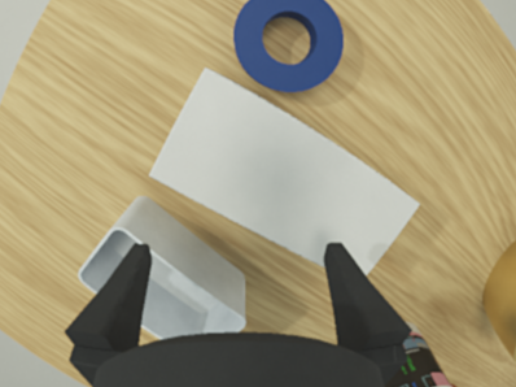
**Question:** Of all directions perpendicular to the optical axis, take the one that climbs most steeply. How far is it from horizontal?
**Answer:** approximately 20 degrees

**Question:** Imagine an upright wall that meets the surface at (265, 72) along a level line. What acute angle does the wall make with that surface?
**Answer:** approximately 90 degrees

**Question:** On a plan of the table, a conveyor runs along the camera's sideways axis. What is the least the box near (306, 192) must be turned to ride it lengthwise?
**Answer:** approximately 31 degrees

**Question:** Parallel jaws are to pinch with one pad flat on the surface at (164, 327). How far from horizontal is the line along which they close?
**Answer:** approximately 0 degrees

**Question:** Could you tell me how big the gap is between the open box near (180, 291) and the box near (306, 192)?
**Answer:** approximately 43 millimeters

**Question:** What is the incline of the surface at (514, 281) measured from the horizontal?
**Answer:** approximately 83 degrees

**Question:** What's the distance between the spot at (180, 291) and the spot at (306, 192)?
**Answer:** approximately 150 millimeters

